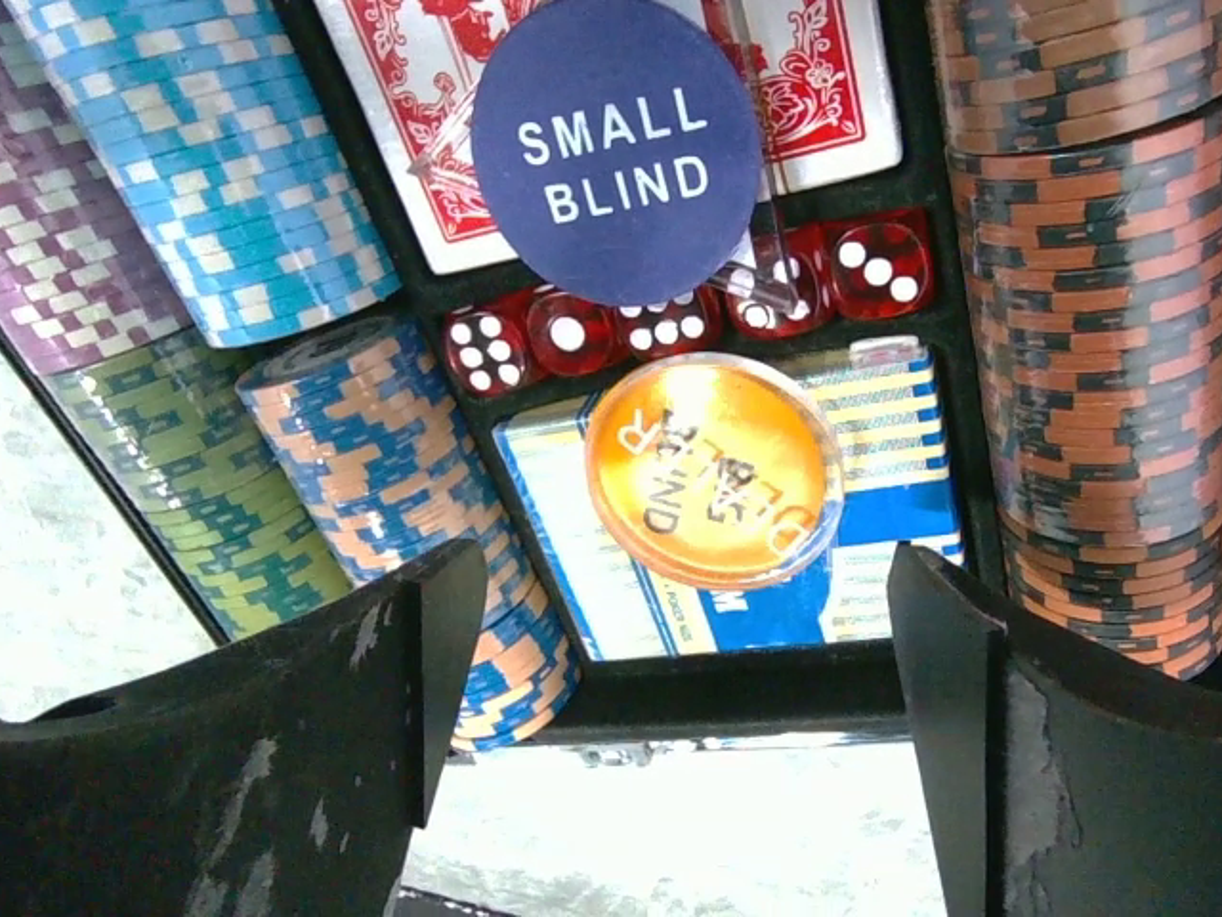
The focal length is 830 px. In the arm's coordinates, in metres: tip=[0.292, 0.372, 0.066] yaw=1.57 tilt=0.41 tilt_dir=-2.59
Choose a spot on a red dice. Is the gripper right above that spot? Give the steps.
Red dice: pixel (571, 329)
Where the gripper would land: (710, 506)
Gap right in the image ≈ -0.028 m
Gap up in the image ≈ 0.032 m
Image right, in the arm's axes = (cos(yaw), sin(yaw)) = (cos(1.57), sin(1.57)) = (0.001, 1.000)
Image up, in the arm's axes = (-sin(yaw), cos(yaw)) = (-1.000, 0.001)
Move = gap right × image right + gap up × image up = -0.028 × (0.001, 1.000) + 0.032 × (-1.000, 0.001) = (-0.032, -0.028) m
Target = tip + move = (0.292, 0.372) + (-0.032, -0.028) = (0.260, 0.344) m
Length of the move = √((-0.032)² + (-0.028)²) = 0.043 m
Lined up (within 0.02 m)? 0.043 ≥ 0.02, so no
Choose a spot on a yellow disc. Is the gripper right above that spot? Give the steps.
Yellow disc: pixel (713, 447)
Where the gripper would land: (710, 506)
Gap right in the image ≈ 0.000 m
Gap up in the image ≈ 0.013 m
Image right, in the arm's axes = (cos(yaw), sin(yaw)) = (cos(1.57), sin(1.57)) = (0.001, 1.000)
Image up, in the arm's axes = (-sin(yaw), cos(yaw)) = (-1.000, 0.001)
Move = gap right × image right + gap up × image up = 0.000 × (0.001, 1.000) + 0.013 × (-1.000, 0.001) = (-0.013, 0.000) m
Target = tip + move = (0.292, 0.372) + (-0.013, 0.000) = (0.279, 0.372) m
Length of the move = √((-0.013)² + 0.000²) = 0.013 m
Lined up (within 0.02 m)? 0.013 < 0.02, so yes
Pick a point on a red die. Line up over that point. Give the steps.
Red die: pixel (881, 276)
Where the gripper would land: (710, 506)
Gap right in the image ≈ 0.028 m
Gap up in the image ≈ 0.046 m
Image right, in the arm's axes = (cos(yaw), sin(yaw)) = (cos(1.57), sin(1.57)) = (0.001, 1.000)
Image up, in the arm's axes = (-sin(yaw), cos(yaw)) = (-1.000, 0.001)
Move = gap right × image right + gap up × image up = 0.028 × (0.001, 1.000) + 0.046 × (-1.000, 0.001) = (-0.046, 0.028) m
Target = tip + move = (0.292, 0.372) + (-0.046, 0.028) = (0.246, 0.400) m
Length of the move = √((-0.046)² + 0.028²) = 0.054 m
Lined up before moving (within 0.02 m)? 0.054 ≥ 0.02, so no
